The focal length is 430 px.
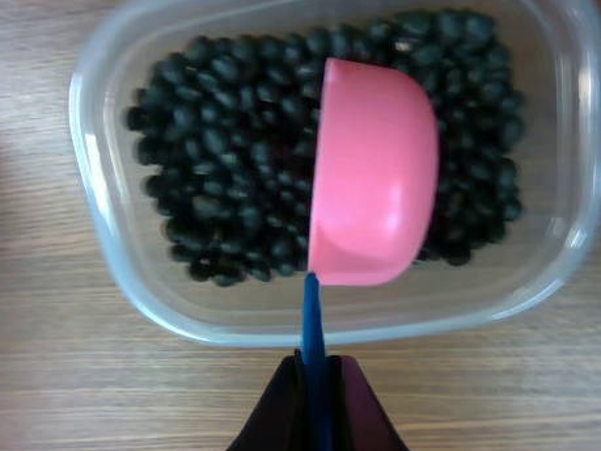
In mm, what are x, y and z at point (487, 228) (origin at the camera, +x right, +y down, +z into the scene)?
(71, 1, 157)

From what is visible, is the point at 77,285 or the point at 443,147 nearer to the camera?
the point at 443,147

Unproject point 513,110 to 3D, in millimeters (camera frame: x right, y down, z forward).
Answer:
(76, -41, 146)

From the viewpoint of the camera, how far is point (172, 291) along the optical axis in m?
0.23

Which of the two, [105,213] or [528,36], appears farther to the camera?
[105,213]

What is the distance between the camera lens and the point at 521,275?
20.6cm

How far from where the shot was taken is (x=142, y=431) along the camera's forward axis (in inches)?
10.26

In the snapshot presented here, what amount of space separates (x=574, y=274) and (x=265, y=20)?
7.50 inches

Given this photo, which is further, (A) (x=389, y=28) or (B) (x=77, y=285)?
(B) (x=77, y=285)

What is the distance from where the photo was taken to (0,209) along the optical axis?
0.23 m

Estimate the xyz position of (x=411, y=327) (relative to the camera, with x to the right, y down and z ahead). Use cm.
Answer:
(5.9, 5.3, 22.1)

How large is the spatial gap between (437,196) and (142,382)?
198 mm

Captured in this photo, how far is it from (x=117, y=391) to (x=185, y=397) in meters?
0.04

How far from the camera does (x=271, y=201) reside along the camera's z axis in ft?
0.54

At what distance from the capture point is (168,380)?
248 millimetres

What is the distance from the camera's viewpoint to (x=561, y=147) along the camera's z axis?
18.7cm

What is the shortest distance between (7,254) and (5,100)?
0.271 feet

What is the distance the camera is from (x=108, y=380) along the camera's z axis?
0.25 metres

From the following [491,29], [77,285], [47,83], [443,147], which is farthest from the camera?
[77,285]

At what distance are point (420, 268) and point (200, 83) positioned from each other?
133 millimetres

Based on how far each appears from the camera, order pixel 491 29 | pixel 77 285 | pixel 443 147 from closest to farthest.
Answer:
pixel 491 29, pixel 443 147, pixel 77 285

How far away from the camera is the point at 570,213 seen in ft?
0.64
